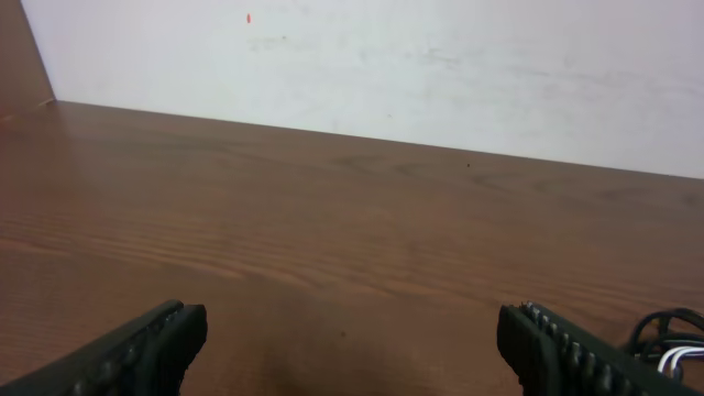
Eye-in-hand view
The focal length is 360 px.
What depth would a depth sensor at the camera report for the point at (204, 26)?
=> 524 mm.
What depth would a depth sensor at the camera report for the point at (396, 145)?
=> 594 mm.
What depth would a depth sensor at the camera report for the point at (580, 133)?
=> 578 mm.
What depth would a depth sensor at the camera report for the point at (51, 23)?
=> 535 mm.
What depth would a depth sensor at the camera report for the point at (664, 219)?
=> 477 mm.
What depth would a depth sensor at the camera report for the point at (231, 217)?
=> 395 mm.
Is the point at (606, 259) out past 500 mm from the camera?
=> No.
